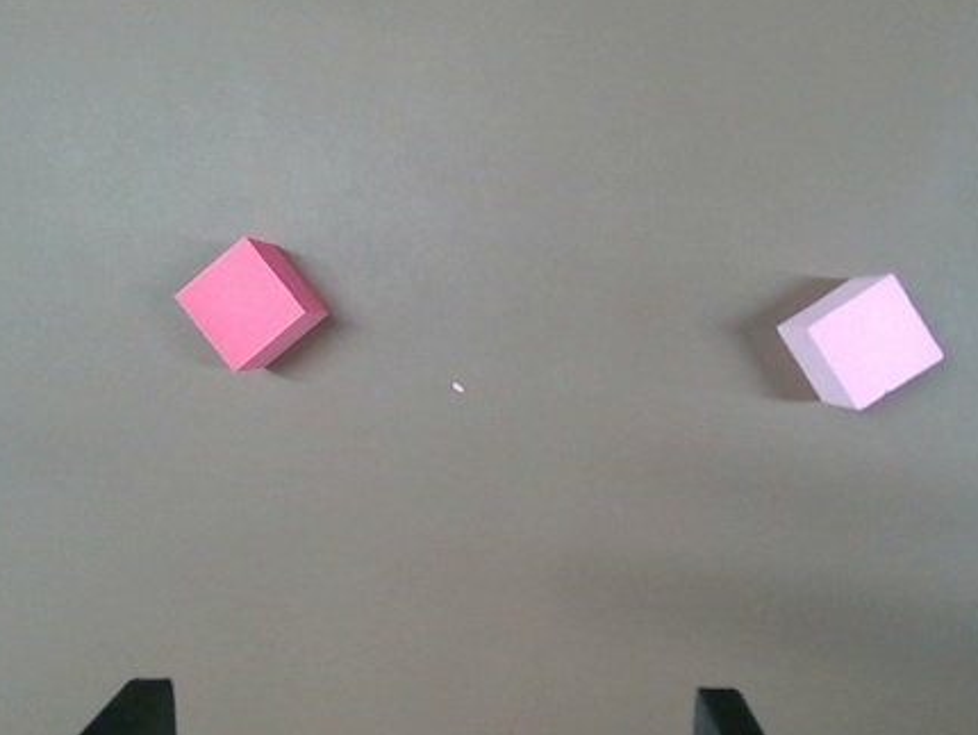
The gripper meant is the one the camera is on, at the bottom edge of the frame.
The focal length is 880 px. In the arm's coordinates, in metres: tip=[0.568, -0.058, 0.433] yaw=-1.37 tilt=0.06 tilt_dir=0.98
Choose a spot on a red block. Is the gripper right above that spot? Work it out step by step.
Red block: pixel (253, 306)
Spot straight below the gripper: (504, 459)
Error right in the image ≈ -0.150 m
Error up in the image ≈ 0.104 m
Image right, in the arm's axes = (cos(yaw), sin(yaw)) = (cos(-1.37), sin(-1.37)) = (0.199, -0.980)
Image up, in the arm's axes = (-sin(yaw), cos(yaw)) = (0.980, 0.199)
Move = error right * image right + error up * image up = -0.150 * (0.199, -0.980) + 0.104 * (0.980, 0.199) = (0.072, 0.168) m
New position = tip + move = (0.568, -0.058) + (0.072, 0.168) = (0.640, 0.110) m
Length of the move = sqrt(0.072^2 + 0.168^2) = 0.183 m
Lined up (within 0.02 m)? 0.183 >= 0.02, so no
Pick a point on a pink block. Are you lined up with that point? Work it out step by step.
Pink block: pixel (858, 342)
Spot straight below the gripper: (504, 459)
Error right in the image ≈ 0.214 m
Error up in the image ≈ 0.073 m
Image right, in the arm's axes = (cos(yaw), sin(yaw)) = (cos(-1.37), sin(-1.37)) = (0.199, -0.980)
Image up, in the arm's axes = (-sin(yaw), cos(yaw)) = (0.980, 0.199)
Move = error right * image right + error up * image up = 0.214 * (0.199, -0.980) + 0.073 * (0.980, 0.199) = (0.114, -0.195) m
New position = tip + move = (0.568, -0.058) + (0.114, -0.195) = (0.682, -0.253) m
Length of the move = sqrt(0.114^2 + (-0.195)^2) = 0.226 m
Lined up (within 0.02 m)? 0.226 >= 0.02, so no
